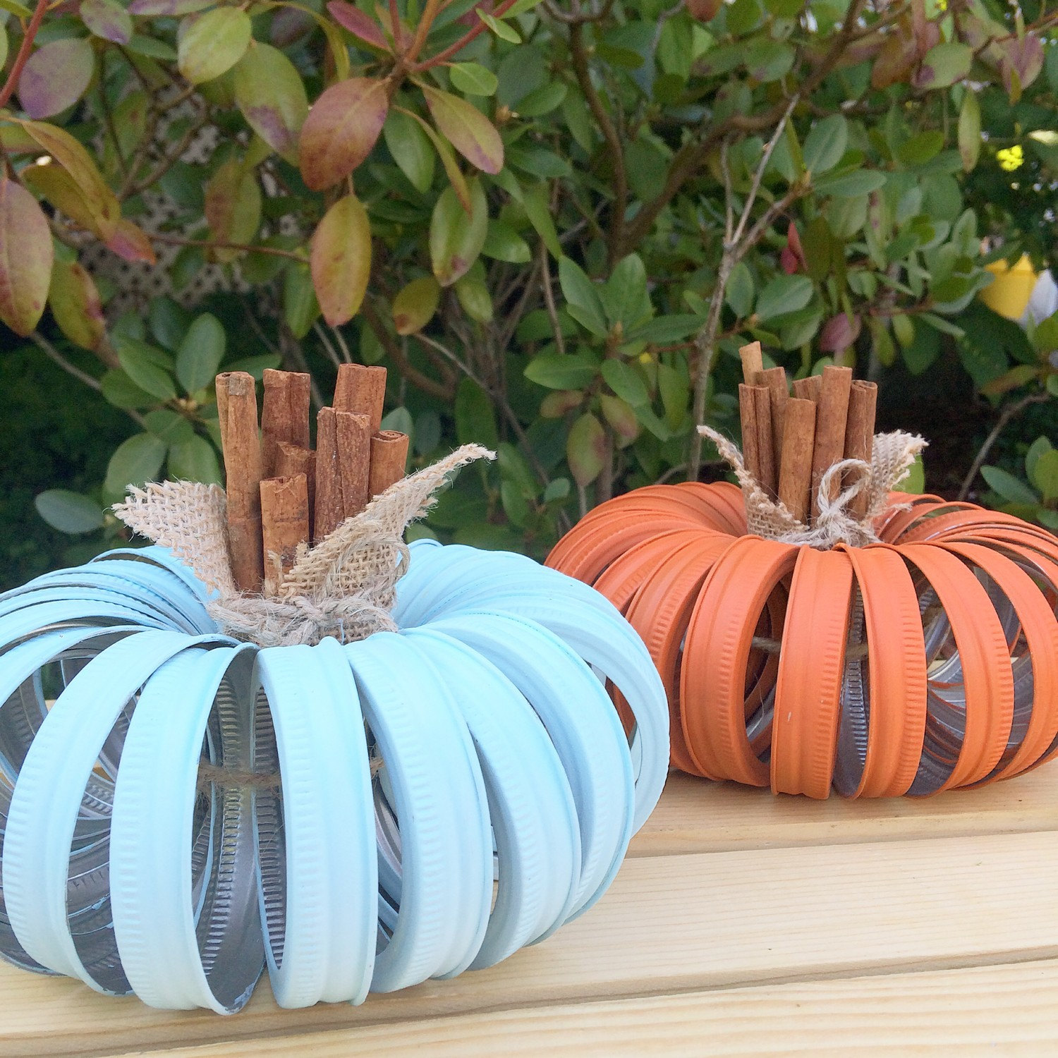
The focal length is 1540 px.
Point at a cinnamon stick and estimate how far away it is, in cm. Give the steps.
Pixel: (243, 482)
Opposite edges: (239, 372), (247, 590)
Size in pixels = sqrt((247 - 239)**2 + (590 - 372)**2) = 218 px
True size ~ 4.9 cm
Depth = focal length * true size / size in pixels = 1540 * 4.9 / 218 = 34.6 cm
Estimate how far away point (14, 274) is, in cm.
40.0
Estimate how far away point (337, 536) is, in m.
0.339
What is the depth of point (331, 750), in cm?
30.0
